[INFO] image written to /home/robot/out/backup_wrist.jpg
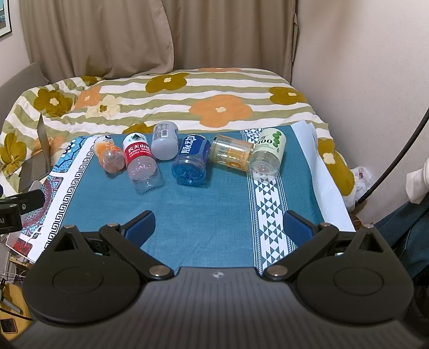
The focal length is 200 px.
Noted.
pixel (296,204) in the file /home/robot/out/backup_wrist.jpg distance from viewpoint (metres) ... 0.326
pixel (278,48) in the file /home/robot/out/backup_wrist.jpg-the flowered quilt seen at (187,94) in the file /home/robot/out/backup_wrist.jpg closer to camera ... flowered quilt seen at (187,94) in the file /home/robot/out/backup_wrist.jpg
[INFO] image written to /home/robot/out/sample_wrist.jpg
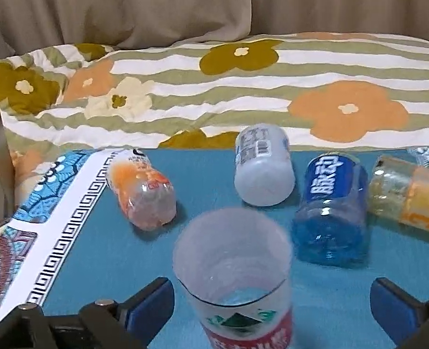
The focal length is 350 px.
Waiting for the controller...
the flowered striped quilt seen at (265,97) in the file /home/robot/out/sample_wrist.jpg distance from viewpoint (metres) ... 0.835
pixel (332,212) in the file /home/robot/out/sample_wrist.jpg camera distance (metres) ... 0.266
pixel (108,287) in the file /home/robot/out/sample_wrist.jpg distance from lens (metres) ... 0.295
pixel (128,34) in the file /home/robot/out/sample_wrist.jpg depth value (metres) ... 1.496
